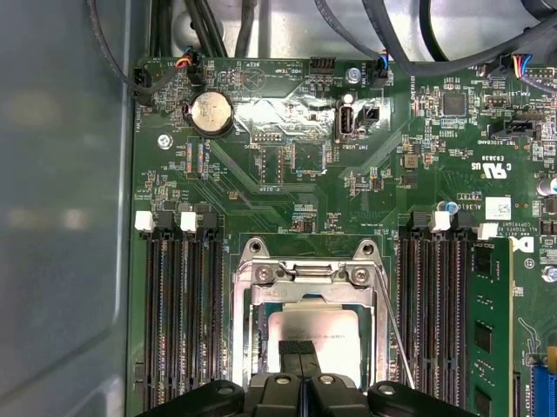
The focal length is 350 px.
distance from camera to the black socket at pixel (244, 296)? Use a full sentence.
The black socket at pixel (244, 296) sits 6.6 inches from the camera.
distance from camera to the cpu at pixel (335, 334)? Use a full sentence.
The cpu at pixel (335, 334) sits 6.4 inches from the camera.
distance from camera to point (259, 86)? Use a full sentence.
Point (259, 86) sits 6.9 inches from the camera.
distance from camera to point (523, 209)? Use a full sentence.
Point (523, 209) sits 6.8 inches from the camera.
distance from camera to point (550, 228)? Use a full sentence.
Point (550, 228) sits 6.8 inches from the camera.
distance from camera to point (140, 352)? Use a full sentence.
Point (140, 352) sits 6.6 inches from the camera.
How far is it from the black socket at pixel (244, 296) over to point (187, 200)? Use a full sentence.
From the black socket at pixel (244, 296) to point (187, 200) it is 2.2 inches.
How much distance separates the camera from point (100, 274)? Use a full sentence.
In camera coordinates, point (100, 274) has a depth of 5.9 inches.
